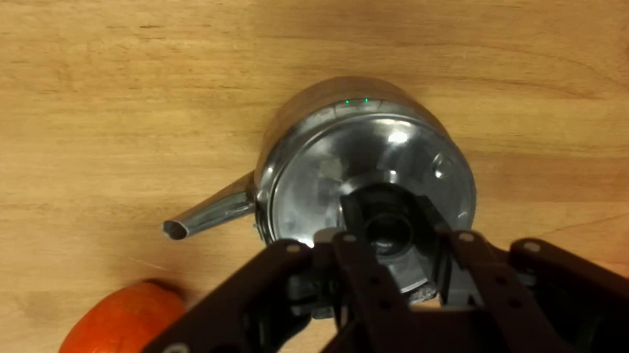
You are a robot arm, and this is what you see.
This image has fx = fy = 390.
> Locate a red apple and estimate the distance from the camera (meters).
x=122, y=324, 0.239 m
